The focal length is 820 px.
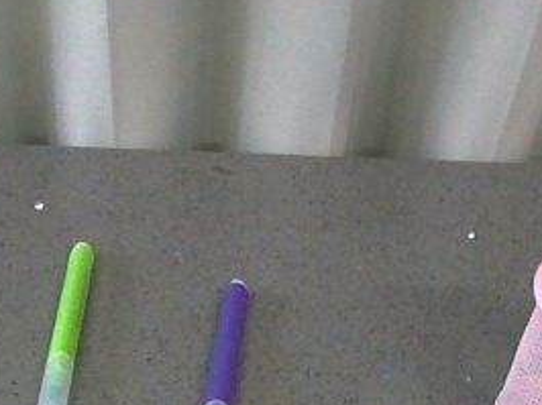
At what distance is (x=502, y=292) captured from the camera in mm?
552

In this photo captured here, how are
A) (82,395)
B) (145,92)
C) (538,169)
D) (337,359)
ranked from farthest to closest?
(538,169) → (145,92) → (337,359) → (82,395)

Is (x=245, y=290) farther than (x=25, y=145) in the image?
No

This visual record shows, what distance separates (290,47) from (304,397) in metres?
0.269

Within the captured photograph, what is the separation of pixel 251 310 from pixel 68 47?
9.87 inches

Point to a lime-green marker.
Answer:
(64, 330)

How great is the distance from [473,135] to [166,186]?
0.834 feet

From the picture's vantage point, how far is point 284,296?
524mm

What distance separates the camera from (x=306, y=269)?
54.9 centimetres

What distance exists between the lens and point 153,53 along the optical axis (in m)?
0.606

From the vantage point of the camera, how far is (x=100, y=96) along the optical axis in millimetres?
616

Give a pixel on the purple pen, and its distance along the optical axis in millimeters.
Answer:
(221,375), 457 millimeters

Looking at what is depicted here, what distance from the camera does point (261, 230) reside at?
1.896 ft

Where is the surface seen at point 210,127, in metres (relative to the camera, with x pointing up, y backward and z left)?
(0.063, -0.673, 0.051)

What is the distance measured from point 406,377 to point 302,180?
0.203m

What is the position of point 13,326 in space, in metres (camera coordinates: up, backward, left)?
(-0.074, -0.477, 0.153)

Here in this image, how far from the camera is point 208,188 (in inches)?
24.17

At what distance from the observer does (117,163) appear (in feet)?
2.068

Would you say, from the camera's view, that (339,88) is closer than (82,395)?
No
